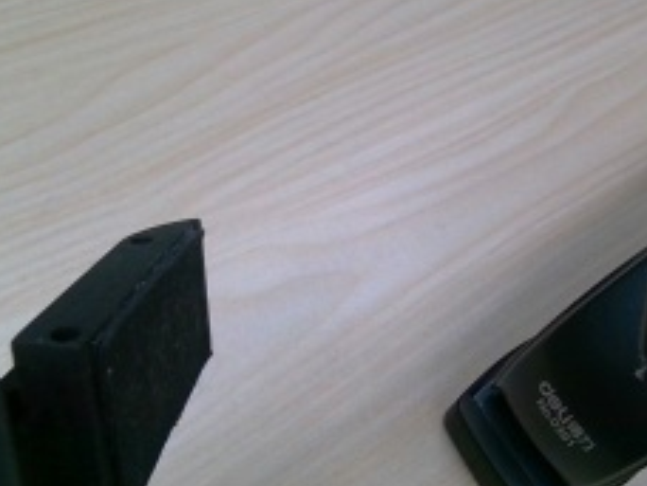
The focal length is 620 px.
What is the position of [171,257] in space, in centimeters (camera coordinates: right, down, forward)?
(-2.2, 0.2, 9.5)

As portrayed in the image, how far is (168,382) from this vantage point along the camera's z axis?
3.70 inches

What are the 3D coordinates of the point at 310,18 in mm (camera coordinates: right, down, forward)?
(-5, -106, 297)

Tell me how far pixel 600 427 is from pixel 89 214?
0.615ft

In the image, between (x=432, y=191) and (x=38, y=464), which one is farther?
(x=432, y=191)

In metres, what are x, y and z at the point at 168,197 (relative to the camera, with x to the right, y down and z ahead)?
(-0.058, -0.017, 0.242)

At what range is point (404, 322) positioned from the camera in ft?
0.72

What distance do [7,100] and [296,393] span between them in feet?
0.55

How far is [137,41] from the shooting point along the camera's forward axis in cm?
28.3

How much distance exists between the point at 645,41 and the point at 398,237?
0.18 meters

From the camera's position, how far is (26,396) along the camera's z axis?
0.08 meters

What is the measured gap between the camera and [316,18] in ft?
0.98

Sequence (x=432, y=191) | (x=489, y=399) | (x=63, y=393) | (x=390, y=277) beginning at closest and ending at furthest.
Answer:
1. (x=63, y=393)
2. (x=489, y=399)
3. (x=390, y=277)
4. (x=432, y=191)

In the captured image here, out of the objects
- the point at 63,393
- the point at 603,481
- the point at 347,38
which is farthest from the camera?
the point at 347,38

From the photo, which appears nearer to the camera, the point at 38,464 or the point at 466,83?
the point at 38,464

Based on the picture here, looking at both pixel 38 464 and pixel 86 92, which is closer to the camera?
pixel 38 464

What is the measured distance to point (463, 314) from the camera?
8.70 inches

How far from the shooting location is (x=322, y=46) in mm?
288

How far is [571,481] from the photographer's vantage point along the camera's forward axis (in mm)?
166

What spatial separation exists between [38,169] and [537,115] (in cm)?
20.9

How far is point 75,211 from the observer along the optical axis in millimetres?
236

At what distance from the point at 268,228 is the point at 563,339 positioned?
118 millimetres

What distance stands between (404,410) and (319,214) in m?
0.08
